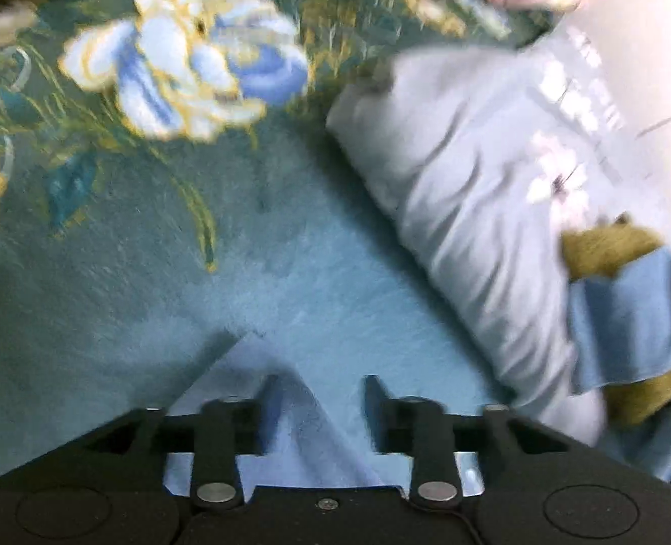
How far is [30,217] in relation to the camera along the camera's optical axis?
0.520 feet

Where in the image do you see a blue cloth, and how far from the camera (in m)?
(637, 317), 0.222 m

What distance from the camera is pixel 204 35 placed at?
24.4 centimetres

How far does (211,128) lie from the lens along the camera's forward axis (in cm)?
22.8

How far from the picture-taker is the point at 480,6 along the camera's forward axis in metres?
0.54

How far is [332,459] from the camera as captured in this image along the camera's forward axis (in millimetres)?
207

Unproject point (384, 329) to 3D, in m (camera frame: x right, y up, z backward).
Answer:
(0.033, -0.038, -0.248)

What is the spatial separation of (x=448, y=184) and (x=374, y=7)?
0.974ft

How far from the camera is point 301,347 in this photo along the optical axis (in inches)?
8.58

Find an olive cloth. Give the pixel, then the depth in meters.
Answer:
(611, 252), 0.249 meters

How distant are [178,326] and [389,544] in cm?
16.9

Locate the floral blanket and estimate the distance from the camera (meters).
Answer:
(131, 278), 0.181 meters

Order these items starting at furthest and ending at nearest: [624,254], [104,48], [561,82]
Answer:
[561,82]
[624,254]
[104,48]

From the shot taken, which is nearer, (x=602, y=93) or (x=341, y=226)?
(x=341, y=226)

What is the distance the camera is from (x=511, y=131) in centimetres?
27.8

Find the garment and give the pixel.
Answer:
(273, 409)

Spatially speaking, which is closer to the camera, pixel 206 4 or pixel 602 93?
pixel 206 4

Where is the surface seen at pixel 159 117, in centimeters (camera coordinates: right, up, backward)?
(-11.4, 10.2, -21.2)

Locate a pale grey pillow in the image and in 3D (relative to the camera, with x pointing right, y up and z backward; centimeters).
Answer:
(469, 198), at (8.3, 4.7, -22.2)

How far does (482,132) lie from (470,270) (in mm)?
103

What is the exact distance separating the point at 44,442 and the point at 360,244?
0.23 m

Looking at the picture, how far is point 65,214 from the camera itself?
17.0cm
